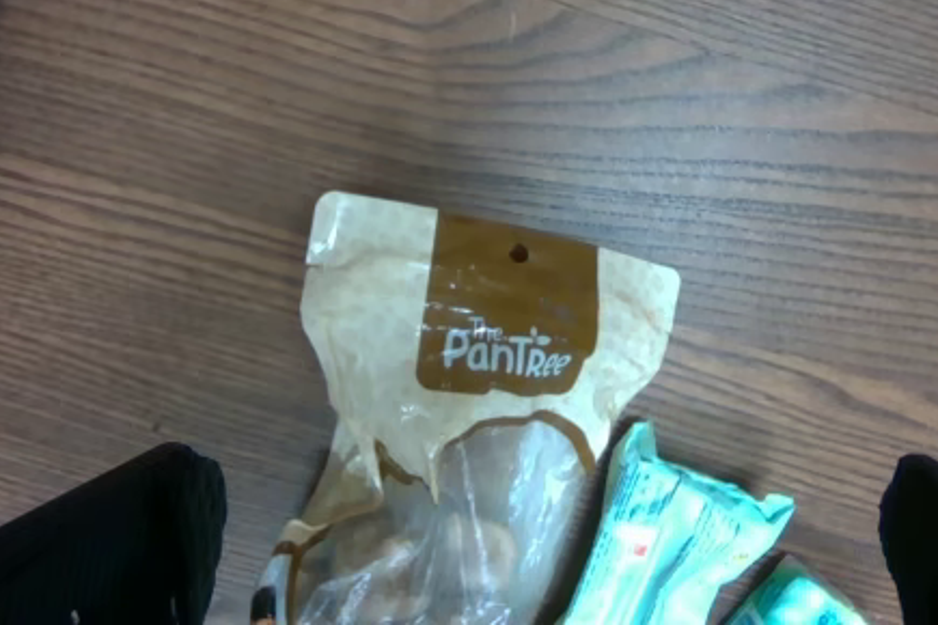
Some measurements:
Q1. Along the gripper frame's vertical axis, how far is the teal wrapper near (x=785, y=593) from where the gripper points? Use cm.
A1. Moving 19.1 cm down aligns it.

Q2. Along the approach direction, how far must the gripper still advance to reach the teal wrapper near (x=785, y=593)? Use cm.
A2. About 12.7 cm.

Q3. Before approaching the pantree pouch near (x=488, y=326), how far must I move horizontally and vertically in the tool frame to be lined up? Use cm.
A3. You'd move 2.0 cm to the left and 6.8 cm down.

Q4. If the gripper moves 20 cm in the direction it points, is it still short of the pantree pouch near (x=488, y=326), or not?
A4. No

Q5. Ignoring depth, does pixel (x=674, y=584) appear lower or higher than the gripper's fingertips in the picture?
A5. Pixel (x=674, y=584) is lower in the picture.

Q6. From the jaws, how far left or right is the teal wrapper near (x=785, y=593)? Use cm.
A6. 10.2 cm to the right.

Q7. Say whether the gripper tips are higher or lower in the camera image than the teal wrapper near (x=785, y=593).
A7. In the camera image, the gripper tips appear higher than the teal wrapper near (x=785, y=593).

